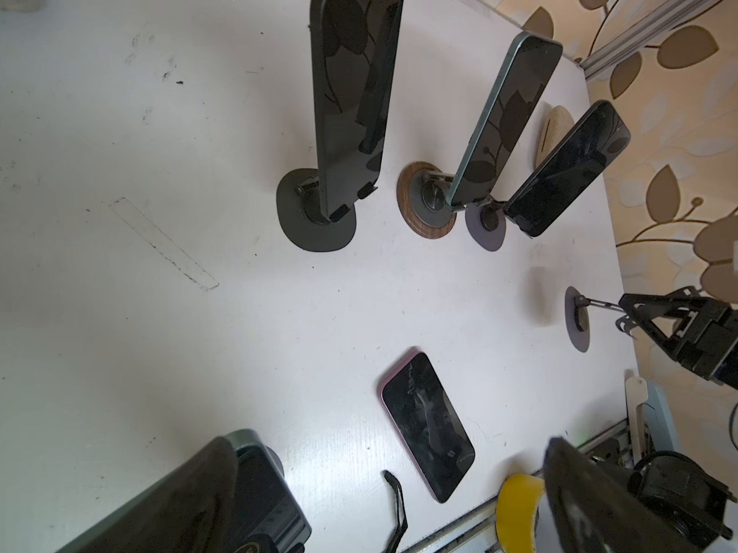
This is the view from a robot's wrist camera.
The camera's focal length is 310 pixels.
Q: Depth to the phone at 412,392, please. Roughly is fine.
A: ~33 cm
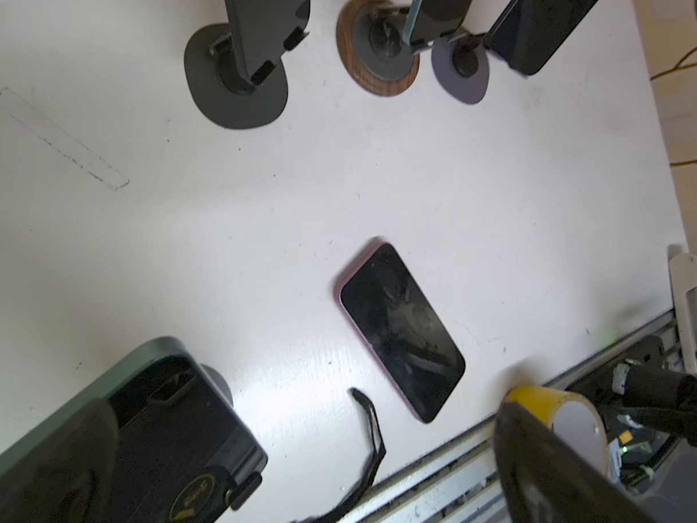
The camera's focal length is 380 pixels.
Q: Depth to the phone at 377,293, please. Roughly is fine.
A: ~32 cm
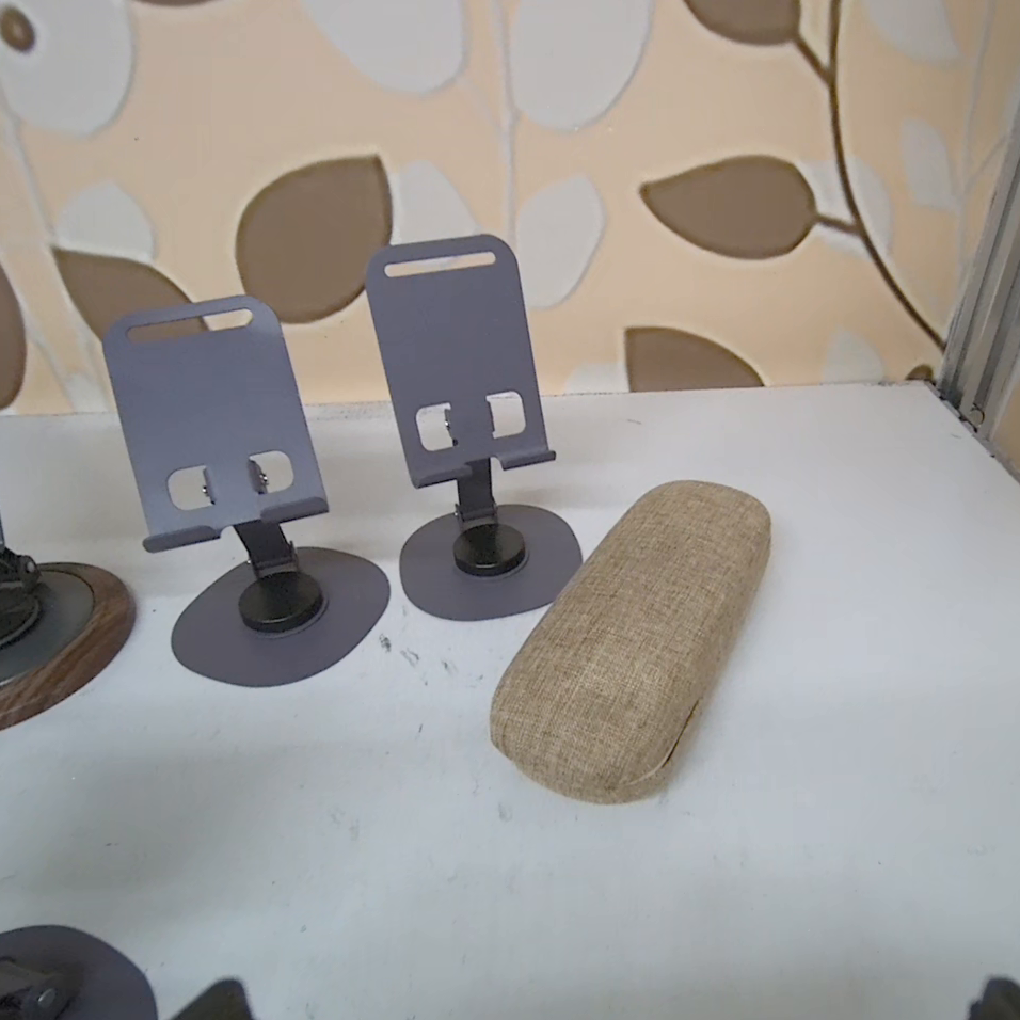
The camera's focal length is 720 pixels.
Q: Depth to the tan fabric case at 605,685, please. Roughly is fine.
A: ~23 cm
